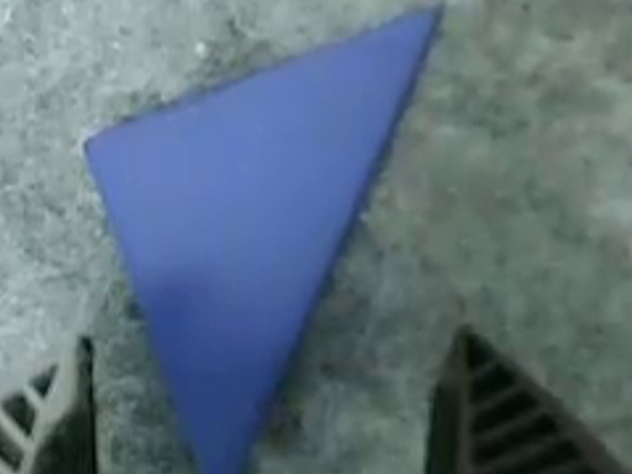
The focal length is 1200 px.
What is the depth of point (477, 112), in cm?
13.5
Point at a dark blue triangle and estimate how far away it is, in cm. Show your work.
Pixel: (252, 221)
Opposite edges: (86, 149), (340, 261)
Size in pixels = sqrt((340 - 86)**2 + (261 - 149)**2) = 278 px
Physical size ~ 2.9 cm
Depth = focal length * physical size / size in pixels = 1200 * 2.9 / 278 = 12.5 cm
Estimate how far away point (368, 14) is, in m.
0.136
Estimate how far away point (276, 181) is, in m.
0.126
